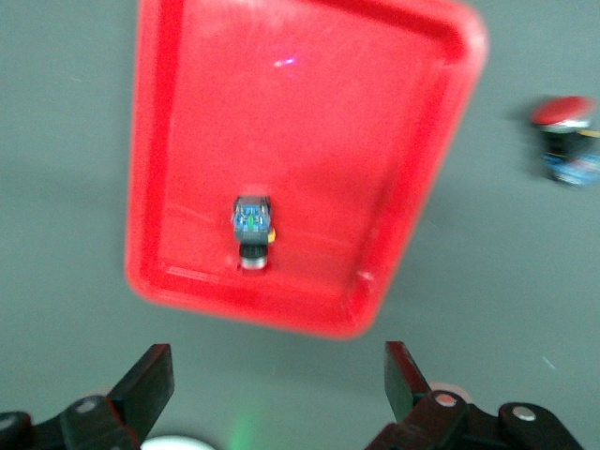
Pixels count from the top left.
Question: which one is more distant the tray located at [309, 112] or the spot at [341, 420]
Options: the tray located at [309, 112] | the spot at [341, 420]
Answer: the spot at [341, 420]

Question: The tray located at [309, 112] is how far from the spot at [223, 199]?
Options: 46.5 cm | 23.7 cm | 6.1 cm | 12.0 cm
Answer: 12.0 cm

Question: i need the depth for the loose red button located at [566, 140]
Options: 52.5 cm | 85.3 cm | 32.3 cm
Answer: 32.3 cm

Question: Identify the one closer to the camera: the spot at [223, 199] or the spot at [389, 46].
Options: the spot at [223, 199] | the spot at [389, 46]
Answer: the spot at [389, 46]

